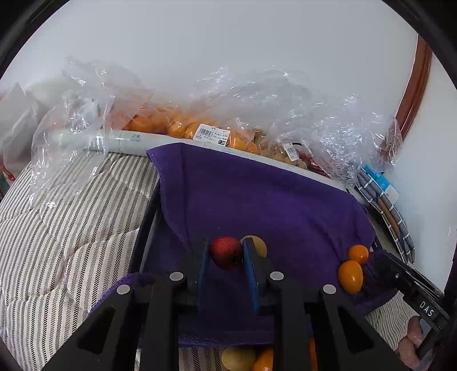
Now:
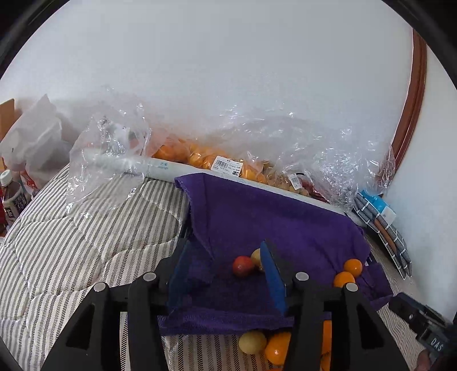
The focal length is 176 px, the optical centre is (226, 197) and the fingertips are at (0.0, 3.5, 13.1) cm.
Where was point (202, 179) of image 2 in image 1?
[179, 151]
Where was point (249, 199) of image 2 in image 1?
[237, 173]
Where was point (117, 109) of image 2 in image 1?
[77, 80]
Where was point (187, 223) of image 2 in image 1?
[155, 205]
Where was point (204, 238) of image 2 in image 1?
[178, 223]
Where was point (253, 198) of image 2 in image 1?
[242, 172]
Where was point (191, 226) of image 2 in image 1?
[161, 208]
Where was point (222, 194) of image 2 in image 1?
[204, 167]
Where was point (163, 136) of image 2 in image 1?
[137, 105]
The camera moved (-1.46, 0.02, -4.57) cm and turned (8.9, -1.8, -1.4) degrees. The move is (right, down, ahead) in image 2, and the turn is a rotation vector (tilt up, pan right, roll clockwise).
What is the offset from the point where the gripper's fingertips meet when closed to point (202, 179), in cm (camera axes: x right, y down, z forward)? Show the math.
Match in image 1: (179, 151)
Lens distortion: too large to triangulate
Depth: about 25.2 cm
Right of the camera = (x - centre x) * depth / focal length = (202 - 226) * 25.2 / 176 = -3.4 cm
Down from the camera = (y - centre y) * depth / focal length = (179 - 197) * 25.2 / 176 = -2.6 cm
Offset = (right, down, depth) - fingertips = (-3.4, -2.6, 25.2) - (0.0, 3.5, 13.1) = (-3.4, -6.1, 12.1) cm
Between the fingers? no
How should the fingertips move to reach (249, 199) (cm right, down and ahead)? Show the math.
Match in image 1: (237, 173)
Lens distortion: small
Corrected for the turn = (237, 173) rotated by (-8.9, 1.8, 1.4) degrees = (243, 201)
Parallax in x = 243 - 249 = -6 px, too small to triangulate
Depth: about 27.6 cm
Right of the camera = (x - centre x) * depth / focal length = (249 - 226) * 27.6 / 176 = 3.6 cm
Down from the camera = (y - centre y) * depth / focal length = (199 - 197) * 27.6 / 176 = 0.3 cm
Offset = (right, down, depth) - fingertips = (3.6, 0.3, 27.6) - (0.0, 3.5, 13.1) = (3.6, -3.2, 14.5) cm
Between the fingers? no
